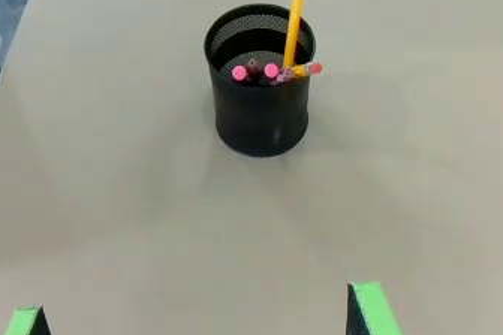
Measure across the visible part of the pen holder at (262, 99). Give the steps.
Actual size ≈ 12.5 cm
Edges: (247, 5), (270, 155)
Apparent size = √((270 - 247)² + (155 - 5)²) = 152 px
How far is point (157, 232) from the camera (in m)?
0.44
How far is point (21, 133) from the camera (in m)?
0.50
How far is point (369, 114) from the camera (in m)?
0.47
